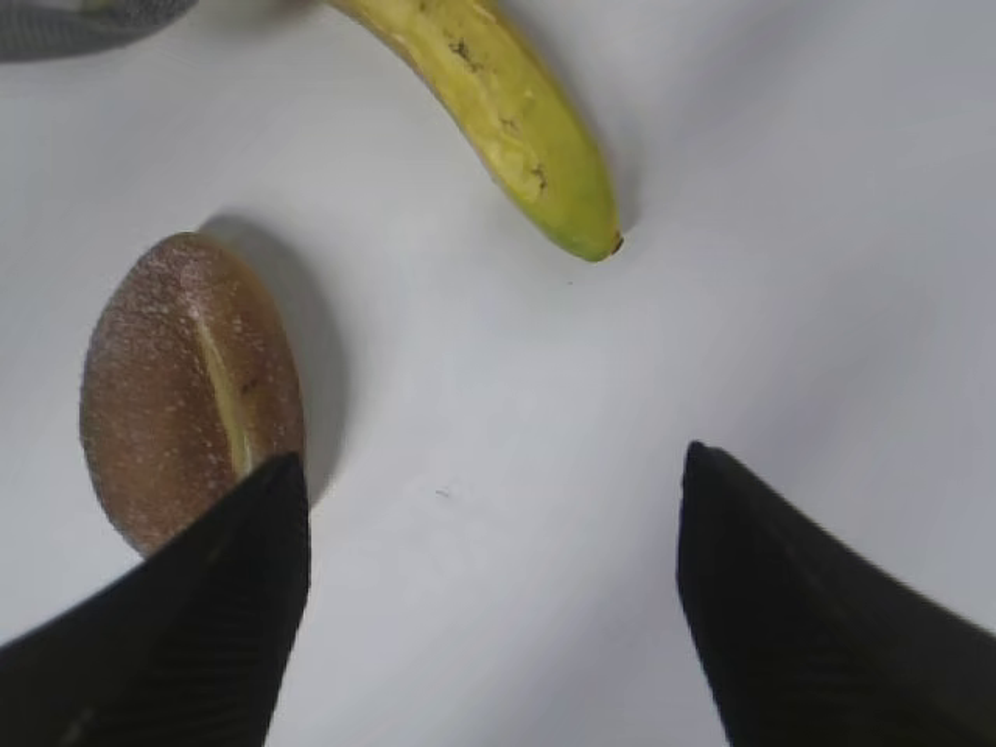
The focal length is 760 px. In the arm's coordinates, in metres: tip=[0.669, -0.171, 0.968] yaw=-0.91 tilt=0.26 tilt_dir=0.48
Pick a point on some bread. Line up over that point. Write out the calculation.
Bread: pixel (192, 392)
Where the gripper would land: (462, 335)
Offset right in the image ≈ -0.086 m
Offset up in the image ≈ -0.010 m
Image right, in the arm's axes = (cos(yaw), sin(yaw)) = (cos(-0.91), sin(-0.91)) = (0.614, -0.790)
Image up, in the arm's axes = (-sin(yaw), cos(yaw)) = (0.790, 0.614)
Move = offset right × image right + offset up × image up = -0.086 × (0.614, -0.790) + (-0.010) × (0.790, 0.614) = (-0.061, 0.062) m
Target = tip + move = (0.669, -0.171) + (-0.061, 0.062) = (0.608, -0.109) m
Distance to move = √((-0.061)² + 0.062²) = 0.087 m
Lined up already (within 0.02 m)? 0.087 ≥ 0.02, so no
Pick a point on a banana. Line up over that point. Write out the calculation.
Banana: pixel (461, 45)
Where the gripper would land: (462, 335)
Offset right in the image ≈ -0.001 m
Offset up in the image ≈ 0.100 m
Image right, in the arm's axes = (cos(yaw), sin(yaw)) = (cos(-0.91), sin(-0.91)) = (0.614, -0.790)
Image up, in the arm's axes = (-sin(yaw), cos(yaw)) = (0.790, 0.614)
Move = offset right × image right + offset up × image up = -0.001 × (0.614, -0.790) + 0.100 × (0.790, 0.614) = (0.078, 0.062) m
Target = tip + move = (0.669, -0.171) + (0.078, 0.062) = (0.747, -0.109) m
Distance to move = √(0.078² + 0.062²) = 0.100 m
Lined up already (within 0.02 m)? 0.100 ≥ 0.02, so no
